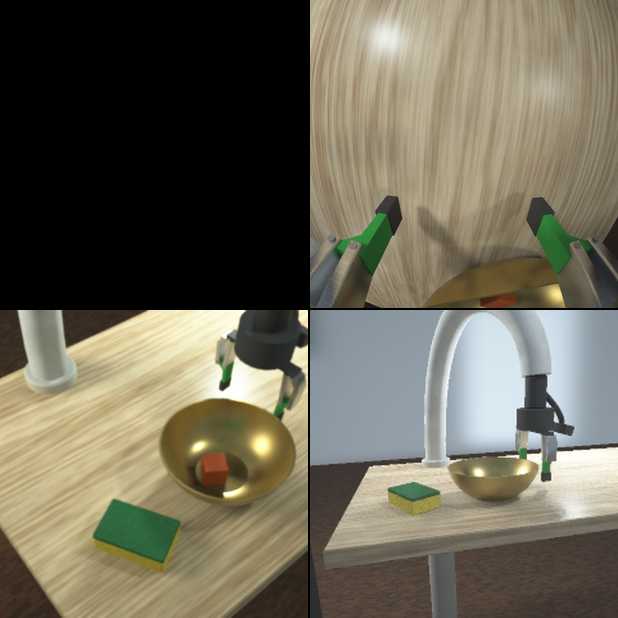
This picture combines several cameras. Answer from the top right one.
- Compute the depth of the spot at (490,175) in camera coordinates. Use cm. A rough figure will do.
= 12
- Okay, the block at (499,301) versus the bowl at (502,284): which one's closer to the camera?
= bowl
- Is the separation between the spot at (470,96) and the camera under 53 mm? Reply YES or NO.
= NO.
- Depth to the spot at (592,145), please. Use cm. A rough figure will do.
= 11
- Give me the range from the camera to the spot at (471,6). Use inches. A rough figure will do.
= 3
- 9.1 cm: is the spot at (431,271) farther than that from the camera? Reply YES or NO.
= YES.
